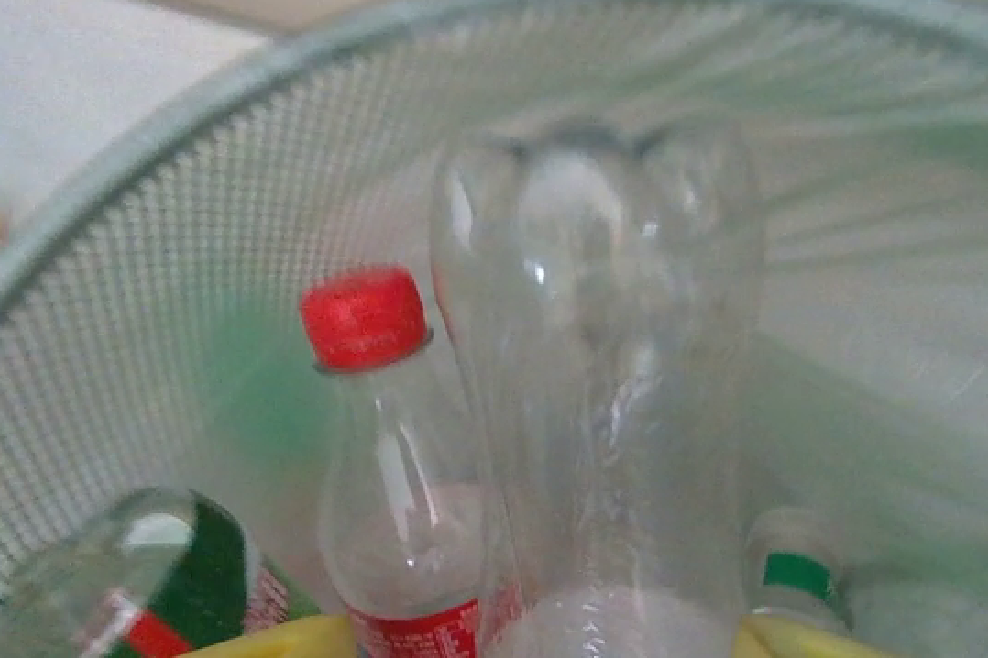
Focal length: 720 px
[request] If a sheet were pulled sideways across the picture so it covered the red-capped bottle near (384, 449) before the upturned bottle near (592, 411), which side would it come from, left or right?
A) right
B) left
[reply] B
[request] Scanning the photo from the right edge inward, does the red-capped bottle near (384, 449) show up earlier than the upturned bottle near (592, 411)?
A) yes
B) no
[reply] B
